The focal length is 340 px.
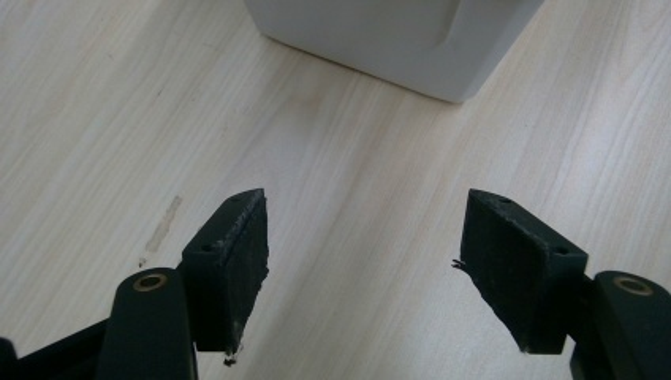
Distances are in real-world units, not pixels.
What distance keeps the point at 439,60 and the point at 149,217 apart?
20.1 cm

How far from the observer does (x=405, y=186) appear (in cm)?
21.5

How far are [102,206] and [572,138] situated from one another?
0.309 meters

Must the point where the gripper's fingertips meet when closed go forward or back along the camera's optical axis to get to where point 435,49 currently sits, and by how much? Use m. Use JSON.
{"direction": "forward", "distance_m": 0.054}

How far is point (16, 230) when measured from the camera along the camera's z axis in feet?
0.765

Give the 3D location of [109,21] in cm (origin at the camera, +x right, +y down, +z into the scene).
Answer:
(-17.3, -13.0, 26.2)

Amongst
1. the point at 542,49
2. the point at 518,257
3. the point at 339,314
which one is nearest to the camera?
the point at 518,257

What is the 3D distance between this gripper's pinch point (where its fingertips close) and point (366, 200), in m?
0.102

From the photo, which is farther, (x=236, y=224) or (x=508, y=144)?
(x=508, y=144)

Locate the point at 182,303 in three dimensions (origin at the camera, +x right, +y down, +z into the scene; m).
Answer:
(-0.027, 0.020, 0.061)

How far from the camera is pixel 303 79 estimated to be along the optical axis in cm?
23.6

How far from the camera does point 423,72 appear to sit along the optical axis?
192mm

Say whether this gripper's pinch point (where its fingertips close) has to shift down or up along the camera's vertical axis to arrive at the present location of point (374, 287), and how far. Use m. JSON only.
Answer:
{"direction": "down", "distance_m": 0.050}

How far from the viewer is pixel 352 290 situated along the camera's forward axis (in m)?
0.205

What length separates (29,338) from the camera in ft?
0.710

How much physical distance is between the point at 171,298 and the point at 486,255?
0.075 meters

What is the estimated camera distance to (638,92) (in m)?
0.215

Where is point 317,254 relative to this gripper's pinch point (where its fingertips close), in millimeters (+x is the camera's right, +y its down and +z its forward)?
(-21, 32, 98)

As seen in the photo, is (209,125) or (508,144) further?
(209,125)

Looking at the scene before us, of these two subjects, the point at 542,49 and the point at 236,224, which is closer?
the point at 236,224

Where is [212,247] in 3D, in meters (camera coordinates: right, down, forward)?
(-0.025, 0.012, 0.071)

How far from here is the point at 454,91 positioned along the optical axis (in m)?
0.198

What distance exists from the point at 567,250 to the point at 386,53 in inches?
5.91

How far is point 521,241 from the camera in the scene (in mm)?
76

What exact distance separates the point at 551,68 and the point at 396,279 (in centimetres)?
17.0

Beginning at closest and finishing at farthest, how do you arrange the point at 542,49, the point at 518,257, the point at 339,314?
the point at 518,257 → the point at 339,314 → the point at 542,49
